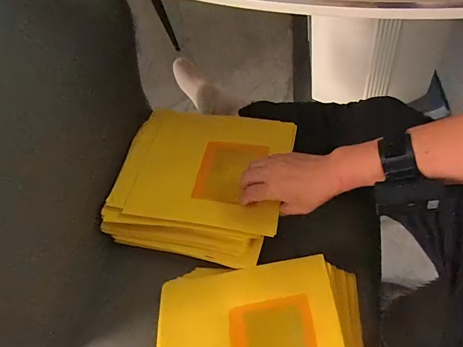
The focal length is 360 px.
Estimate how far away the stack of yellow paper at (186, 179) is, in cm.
55.9
